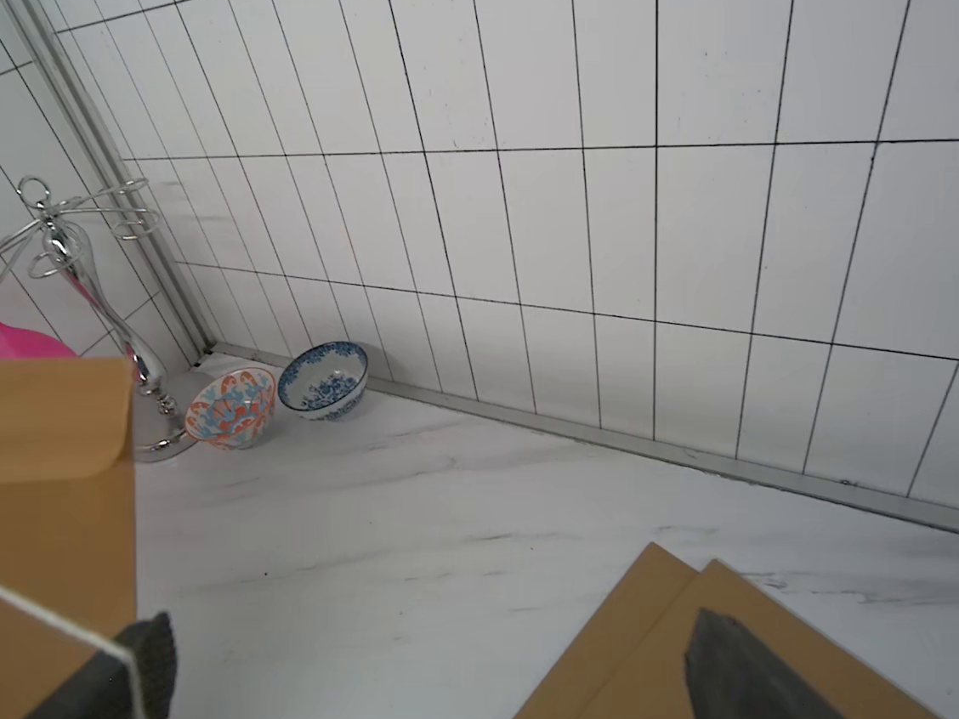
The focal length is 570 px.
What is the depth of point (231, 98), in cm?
63.8
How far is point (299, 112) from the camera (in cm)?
59.7
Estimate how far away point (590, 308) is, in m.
0.535
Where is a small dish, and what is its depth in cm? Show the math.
Pixel: (321, 382)
Edges: (279, 378), (366, 382)
Apparent size = sqrt((366 - 279)^2 + (382 - 378)^2) = 87 px
Real size ≈ 11.2 cm
Distance from the camera = focal length * real size / apparent size = 570 * 11.2 / 87 = 73.4 cm
